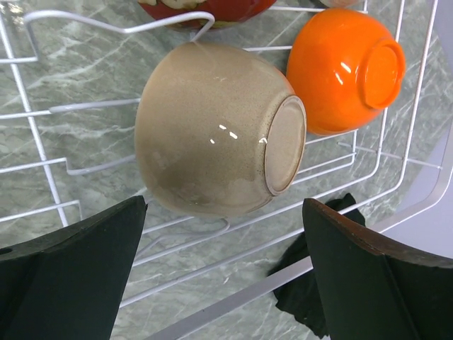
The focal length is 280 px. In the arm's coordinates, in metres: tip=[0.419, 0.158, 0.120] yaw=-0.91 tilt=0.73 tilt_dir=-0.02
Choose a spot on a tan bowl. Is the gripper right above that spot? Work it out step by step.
Tan bowl: pixel (221, 120)
Where the gripper would land: (221, 202)
Offset right in the image: about 0.001 m
Offset up in the image: about 0.044 m
Image right, in the arm's axes = (cos(yaw), sin(yaw)) = (cos(-0.91), sin(-0.91)) = (0.614, -0.790)
Image up, in the arm's axes = (-sin(yaw), cos(yaw)) = (0.790, 0.614)
Move = offset right * image right + offset up * image up = 0.001 * (0.614, -0.790) + 0.044 * (0.790, 0.614) = (0.035, 0.026) m
Goal = tip + move = (0.419, 0.158) + (0.035, 0.026) = (0.454, 0.184) m
Length of the move = sqrt(0.035^2 + 0.026^2) = 0.044 m
Lined up (within 0.02 m)? 0.044 >= 0.02, so no
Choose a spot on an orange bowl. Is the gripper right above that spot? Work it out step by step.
Orange bowl: pixel (347, 64)
Where the gripper would land: (221, 202)
Offset right in the image: about 0.131 m
Offset up in the image: about 0.073 m
Image right, in the arm's axes = (cos(yaw), sin(yaw)) = (cos(-0.91), sin(-0.91)) = (0.614, -0.790)
Image up, in the arm's axes = (-sin(yaw), cos(yaw)) = (0.790, 0.614)
Move = offset right * image right + offset up * image up = 0.131 * (0.614, -0.790) + 0.073 * (0.790, 0.614) = (0.138, -0.059) m
Goal = tip + move = (0.419, 0.158) + (0.138, -0.059) = (0.557, 0.099) m
Length of the move = sqrt(0.138^2 + (-0.059)^2) = 0.150 m
Lined up (within 0.02 m)? 0.150 >= 0.02, so no
